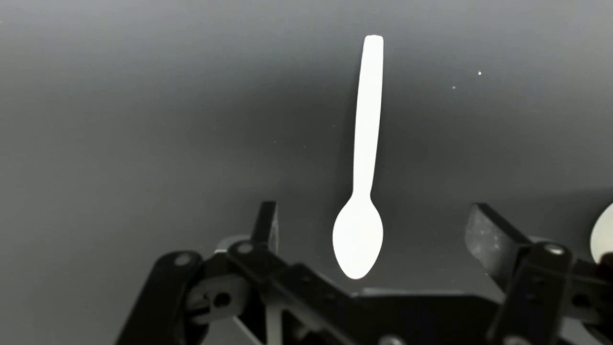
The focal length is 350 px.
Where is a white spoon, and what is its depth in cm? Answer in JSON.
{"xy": [358, 226], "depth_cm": 23.1}
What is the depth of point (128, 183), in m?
0.228
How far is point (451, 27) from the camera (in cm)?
19.3
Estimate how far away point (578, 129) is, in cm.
21.1
